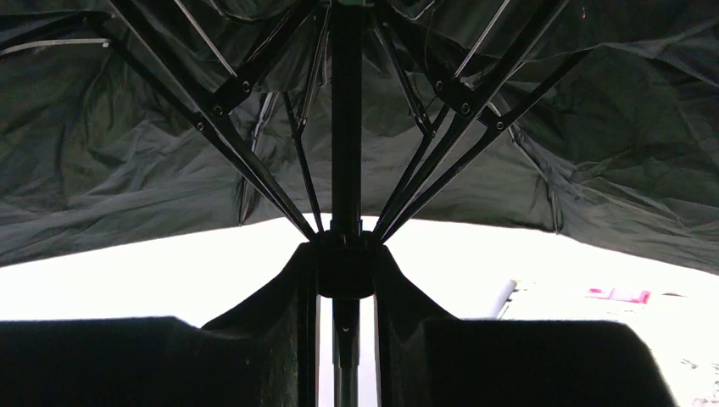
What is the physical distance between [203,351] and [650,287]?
2.552ft

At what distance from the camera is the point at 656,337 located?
54.1cm

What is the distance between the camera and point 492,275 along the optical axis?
908mm

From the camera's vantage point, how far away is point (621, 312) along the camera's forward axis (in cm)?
61.6

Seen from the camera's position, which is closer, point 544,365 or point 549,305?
point 544,365

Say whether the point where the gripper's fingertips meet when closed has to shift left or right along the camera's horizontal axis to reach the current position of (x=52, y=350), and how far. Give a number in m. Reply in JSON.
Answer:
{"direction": "left", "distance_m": 0.022}

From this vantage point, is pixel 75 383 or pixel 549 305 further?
pixel 549 305

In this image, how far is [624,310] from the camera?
0.613 m

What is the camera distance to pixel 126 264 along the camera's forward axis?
62.0 centimetres

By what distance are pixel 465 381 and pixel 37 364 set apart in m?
0.036

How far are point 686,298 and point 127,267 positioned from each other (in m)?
0.896

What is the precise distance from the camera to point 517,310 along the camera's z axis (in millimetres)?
817

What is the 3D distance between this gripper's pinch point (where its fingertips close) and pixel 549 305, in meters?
0.742

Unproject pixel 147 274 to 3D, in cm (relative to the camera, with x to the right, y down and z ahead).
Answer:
(-37.4, 12.0, 63.9)

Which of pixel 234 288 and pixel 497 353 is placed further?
pixel 234 288

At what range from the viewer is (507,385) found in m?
0.030

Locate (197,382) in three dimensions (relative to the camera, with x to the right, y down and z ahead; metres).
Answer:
(-0.014, 0.015, 0.031)

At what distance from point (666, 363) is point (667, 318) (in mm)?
77

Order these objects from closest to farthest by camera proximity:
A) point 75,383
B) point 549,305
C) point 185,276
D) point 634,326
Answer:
point 75,383 → point 634,326 → point 185,276 → point 549,305

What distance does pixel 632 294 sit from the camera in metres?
0.625

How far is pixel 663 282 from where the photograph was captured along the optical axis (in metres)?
0.598

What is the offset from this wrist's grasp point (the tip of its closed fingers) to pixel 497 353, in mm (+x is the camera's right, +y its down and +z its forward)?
(17, -6, -118)

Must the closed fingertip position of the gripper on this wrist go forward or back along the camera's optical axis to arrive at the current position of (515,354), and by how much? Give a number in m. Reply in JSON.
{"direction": "back", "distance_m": 0.118}

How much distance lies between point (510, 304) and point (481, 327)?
907 mm

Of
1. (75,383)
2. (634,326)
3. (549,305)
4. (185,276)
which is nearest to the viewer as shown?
(75,383)

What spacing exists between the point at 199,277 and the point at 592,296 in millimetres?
736

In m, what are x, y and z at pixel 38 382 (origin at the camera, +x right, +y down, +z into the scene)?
(-0.027, 0.015, 0.030)
